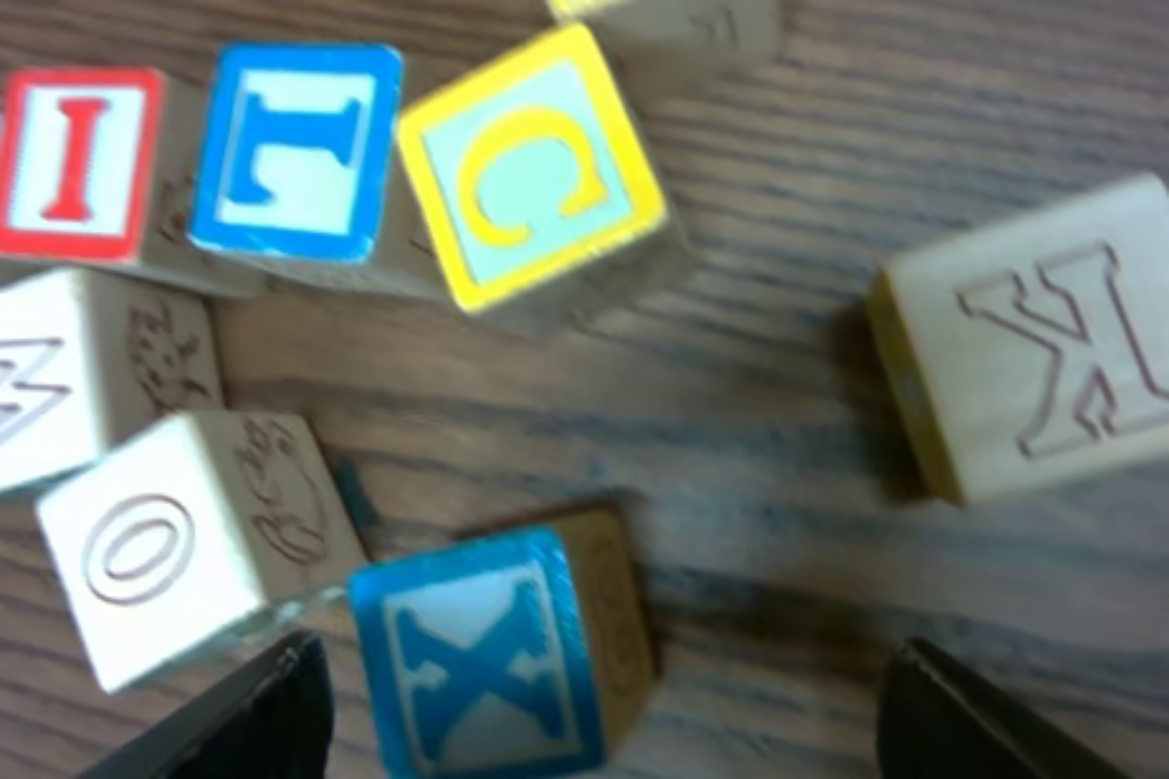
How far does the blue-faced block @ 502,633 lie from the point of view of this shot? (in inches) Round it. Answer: 4 inches
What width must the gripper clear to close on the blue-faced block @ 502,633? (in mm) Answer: 39 millimetres
